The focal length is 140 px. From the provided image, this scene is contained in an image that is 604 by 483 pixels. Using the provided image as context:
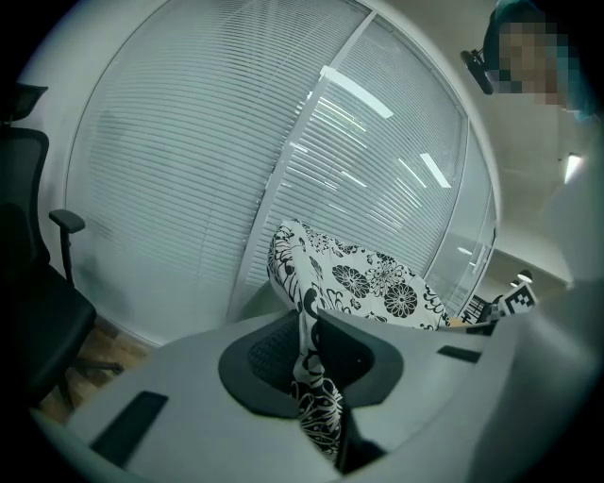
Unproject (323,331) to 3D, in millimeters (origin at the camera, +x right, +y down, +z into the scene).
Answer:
(13, 60, 84)

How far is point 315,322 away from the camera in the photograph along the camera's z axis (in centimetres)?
9.2

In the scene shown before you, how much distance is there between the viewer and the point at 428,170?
0.46 m

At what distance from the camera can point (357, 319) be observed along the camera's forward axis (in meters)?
0.08

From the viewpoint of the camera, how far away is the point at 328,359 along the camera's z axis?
0.08m

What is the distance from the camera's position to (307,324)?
93mm

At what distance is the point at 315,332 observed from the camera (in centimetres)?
9.0

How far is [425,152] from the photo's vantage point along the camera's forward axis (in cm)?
41.8

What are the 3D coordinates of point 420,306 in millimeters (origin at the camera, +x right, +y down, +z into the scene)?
(232, 130, 220)

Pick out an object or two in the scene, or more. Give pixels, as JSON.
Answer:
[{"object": "cushion", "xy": [369, 282]}]

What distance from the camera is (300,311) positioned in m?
0.10
